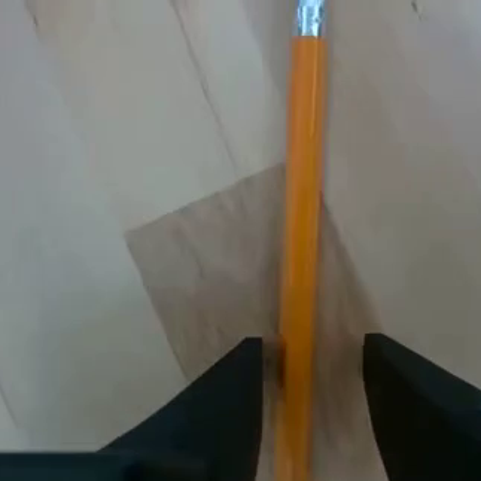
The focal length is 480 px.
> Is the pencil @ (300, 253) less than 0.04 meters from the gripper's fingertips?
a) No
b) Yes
b)
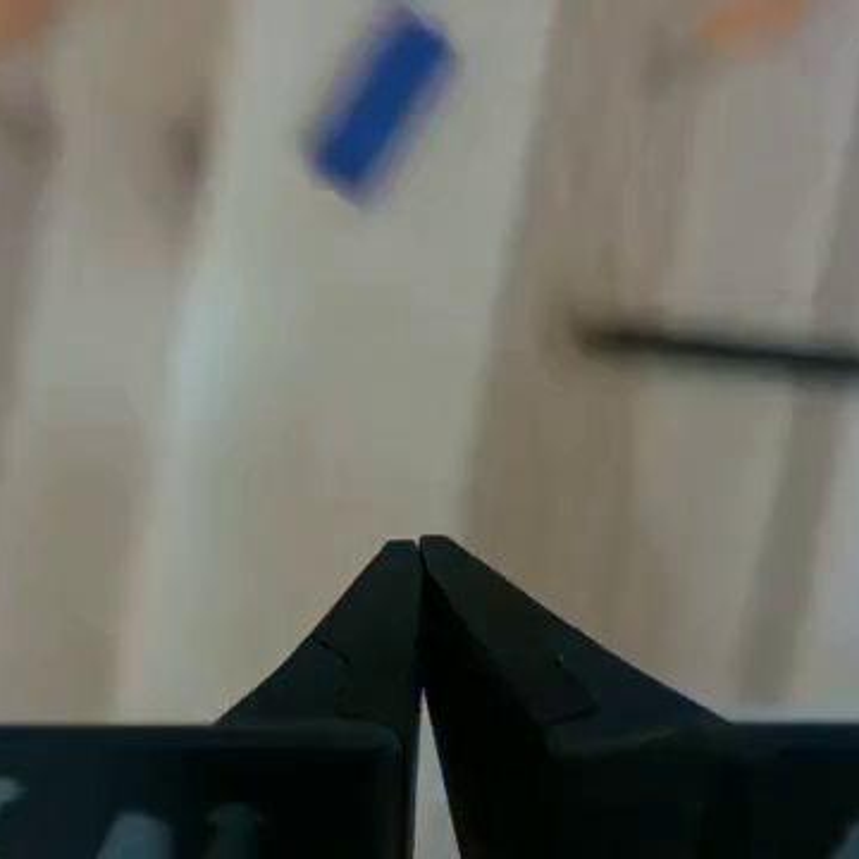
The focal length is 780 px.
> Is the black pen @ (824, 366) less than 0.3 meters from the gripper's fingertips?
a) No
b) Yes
b)
